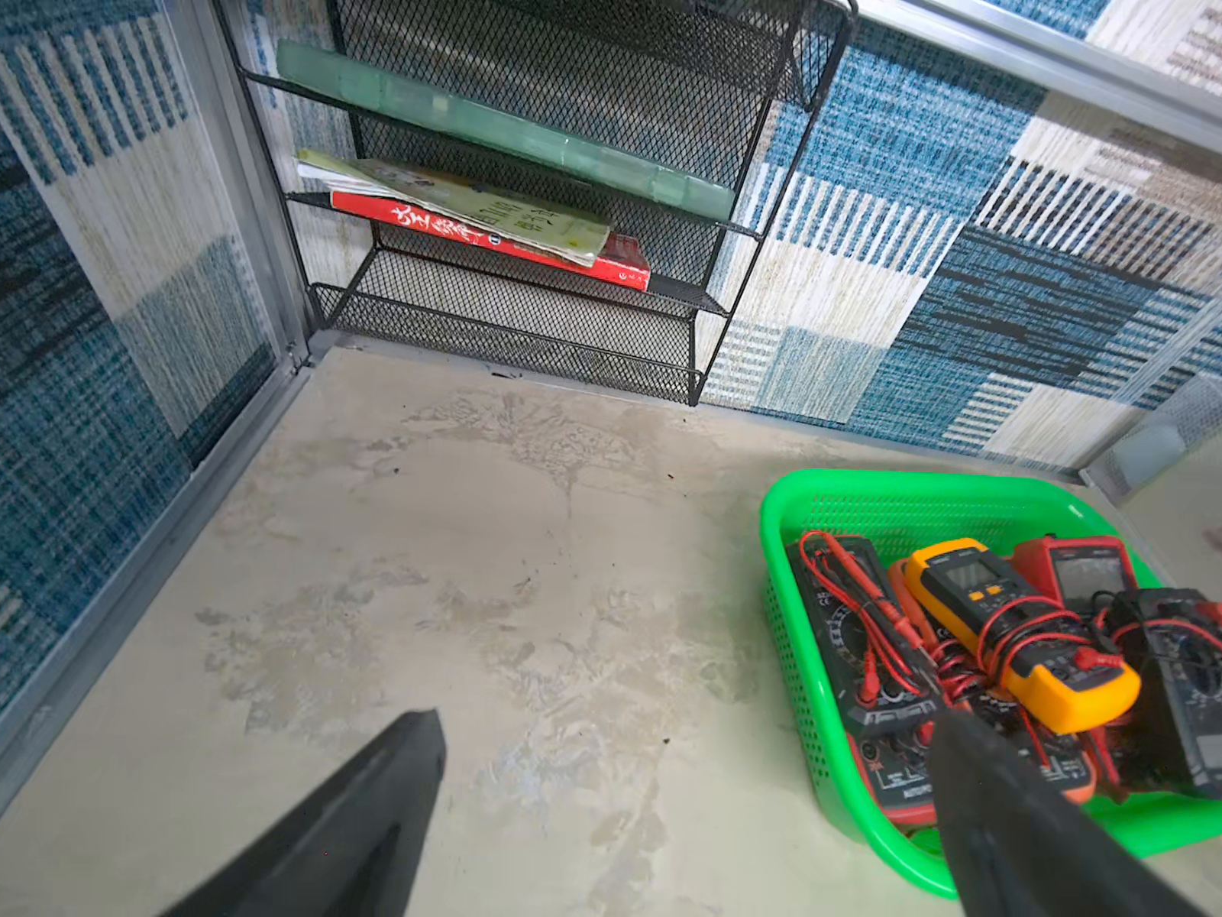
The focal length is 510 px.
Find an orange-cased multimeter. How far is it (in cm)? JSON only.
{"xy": [1076, 685], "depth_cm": 30.1}
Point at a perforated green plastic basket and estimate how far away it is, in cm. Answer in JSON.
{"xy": [908, 510], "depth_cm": 46.9}
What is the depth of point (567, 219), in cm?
40.3
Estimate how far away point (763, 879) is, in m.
0.322
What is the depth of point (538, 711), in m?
0.351
